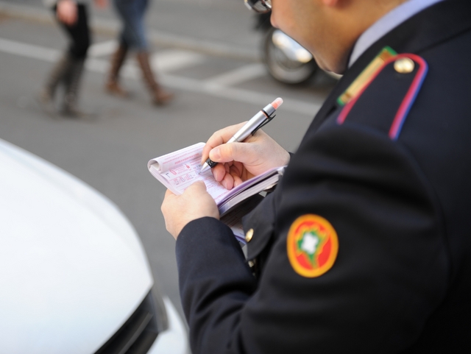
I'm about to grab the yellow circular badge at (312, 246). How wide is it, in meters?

Around 0.061 m across.

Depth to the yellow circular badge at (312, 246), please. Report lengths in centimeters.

I'd estimate 102.4 cm.

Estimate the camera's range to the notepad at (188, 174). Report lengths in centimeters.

Somewhere near 138.1 cm.

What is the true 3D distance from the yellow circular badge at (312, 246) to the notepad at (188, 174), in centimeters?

Close to 40.3 cm.

